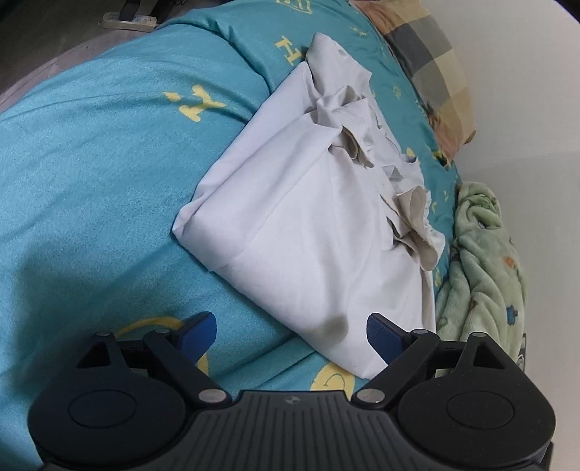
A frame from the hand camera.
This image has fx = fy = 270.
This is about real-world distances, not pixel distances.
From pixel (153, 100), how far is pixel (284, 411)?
That's roughly 0.191 metres.
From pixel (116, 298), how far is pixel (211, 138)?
That's roughly 0.126 metres.
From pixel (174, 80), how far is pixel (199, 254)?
That's roughly 0.134 metres.
